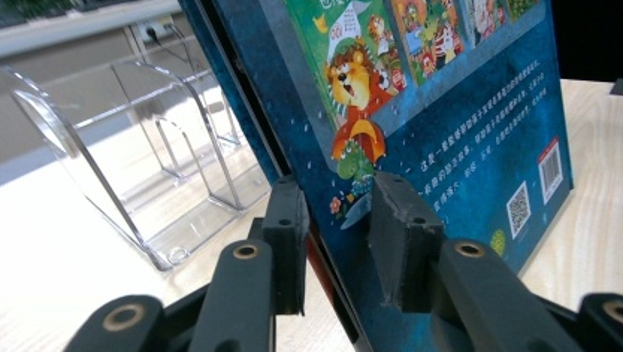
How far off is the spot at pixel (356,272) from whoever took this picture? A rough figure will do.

0.11 metres.

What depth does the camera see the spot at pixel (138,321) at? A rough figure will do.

0.05 metres.

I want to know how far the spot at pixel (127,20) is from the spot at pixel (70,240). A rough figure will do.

1.36 metres.

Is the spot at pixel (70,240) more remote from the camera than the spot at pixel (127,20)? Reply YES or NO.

NO.

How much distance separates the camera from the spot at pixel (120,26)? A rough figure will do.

1.31 metres.

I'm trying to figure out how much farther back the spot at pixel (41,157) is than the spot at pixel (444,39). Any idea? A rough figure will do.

1.08 metres.

